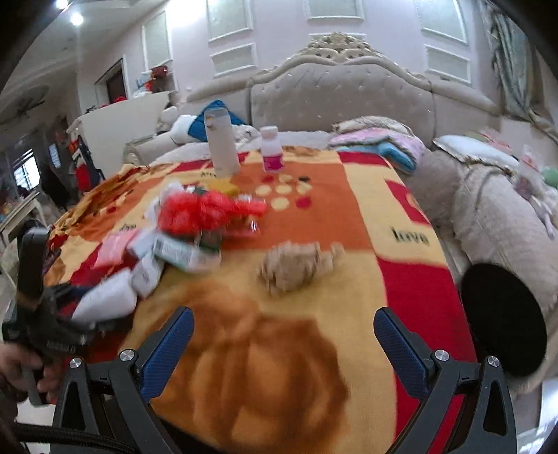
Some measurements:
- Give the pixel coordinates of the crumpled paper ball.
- (296, 265)
